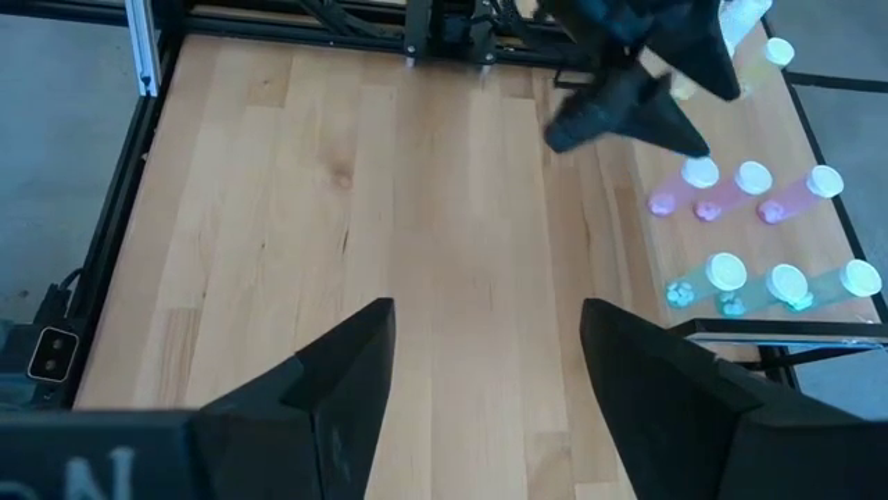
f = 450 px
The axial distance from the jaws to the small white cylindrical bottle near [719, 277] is 190 millimetres.
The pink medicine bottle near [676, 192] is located 330 millimetres from the end effector's fingertips.
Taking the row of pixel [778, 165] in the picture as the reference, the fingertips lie below it.
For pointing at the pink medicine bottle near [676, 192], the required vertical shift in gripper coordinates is down.
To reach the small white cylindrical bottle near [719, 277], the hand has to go right.
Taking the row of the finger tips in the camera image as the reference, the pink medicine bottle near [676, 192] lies above it.
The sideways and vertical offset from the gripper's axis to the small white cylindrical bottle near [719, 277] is 183 millimetres right and 75 millimetres down.
